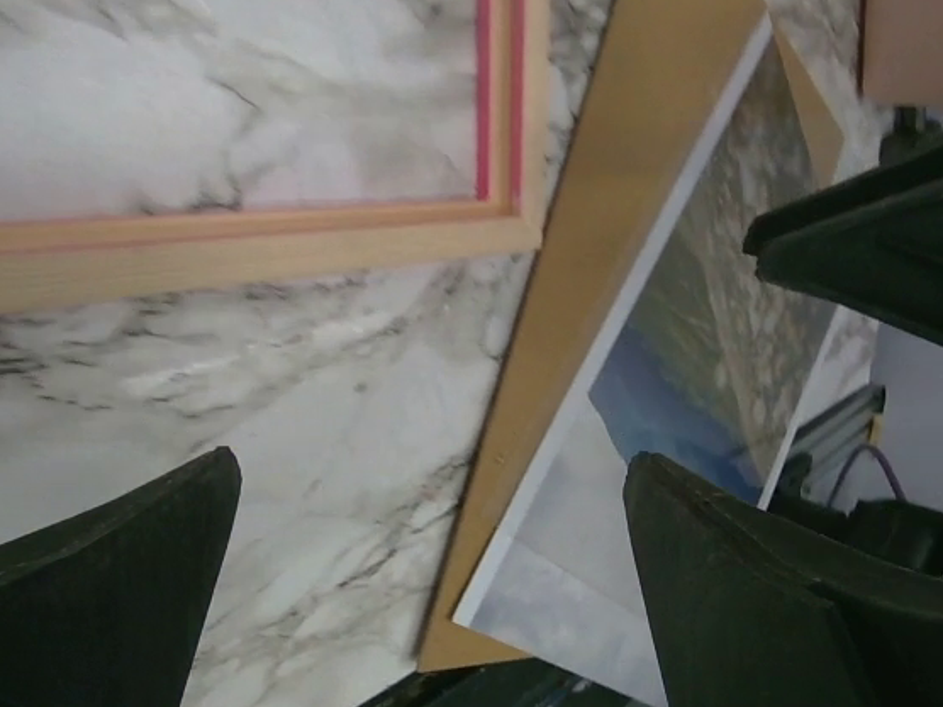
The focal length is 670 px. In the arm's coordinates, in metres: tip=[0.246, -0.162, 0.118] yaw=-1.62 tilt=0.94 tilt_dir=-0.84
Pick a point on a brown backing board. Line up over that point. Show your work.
Brown backing board: at (682, 26)
Going straight down, the gripper lands at: (226, 383)
Error right in the picture ≈ 0.254 m
Error up in the picture ≈ 0.146 m
Picture right, in the arm's axes = (cos(yaw), sin(yaw)) = (cos(-1.62), sin(-1.62)) = (-0.049, -0.999)
Picture up, in the arm's axes = (-sin(yaw), cos(yaw)) = (0.999, -0.049)
Move = error right * picture right + error up * picture up = 0.254 * (-0.049, -0.999) + 0.146 * (0.999, -0.049) = (0.133, -0.261) m
Target = tip + move = (0.246, -0.162) + (0.133, -0.261) = (0.379, -0.423) m
Distance to move = sqrt(0.133^2 + (-0.261)^2) = 0.293 m
Lined up to begin with (within 0.02 m)? 0.293 >= 0.02, so no
